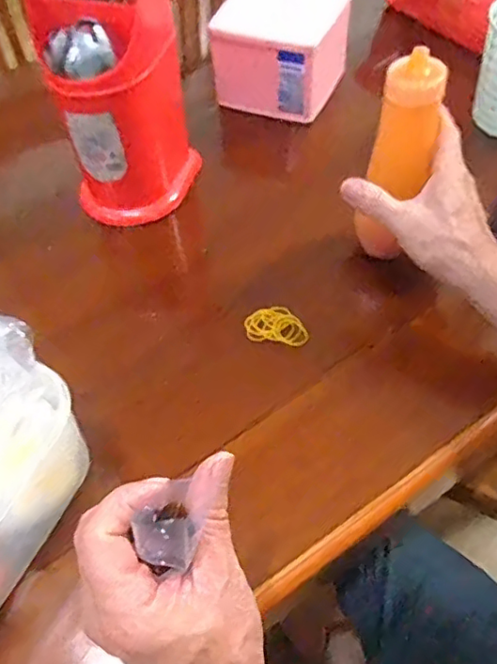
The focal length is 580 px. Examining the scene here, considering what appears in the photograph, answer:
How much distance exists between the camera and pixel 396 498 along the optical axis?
0.462 m

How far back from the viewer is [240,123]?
849mm

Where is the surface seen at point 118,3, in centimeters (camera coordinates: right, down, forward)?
(-11.1, -27.0, 55.8)

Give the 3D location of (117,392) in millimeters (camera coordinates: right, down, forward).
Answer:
(-233, 117, 1036)

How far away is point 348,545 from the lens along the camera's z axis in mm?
449

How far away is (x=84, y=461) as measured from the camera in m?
0.465

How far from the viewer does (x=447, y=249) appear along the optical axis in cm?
47.7

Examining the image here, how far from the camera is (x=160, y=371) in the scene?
3.372 ft

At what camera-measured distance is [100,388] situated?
1031 mm

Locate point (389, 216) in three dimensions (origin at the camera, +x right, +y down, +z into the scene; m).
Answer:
(0.114, -0.087, 0.501)

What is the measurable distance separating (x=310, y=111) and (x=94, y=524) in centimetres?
60.4

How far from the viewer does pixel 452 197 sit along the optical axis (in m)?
0.490

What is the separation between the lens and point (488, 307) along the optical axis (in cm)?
46.8
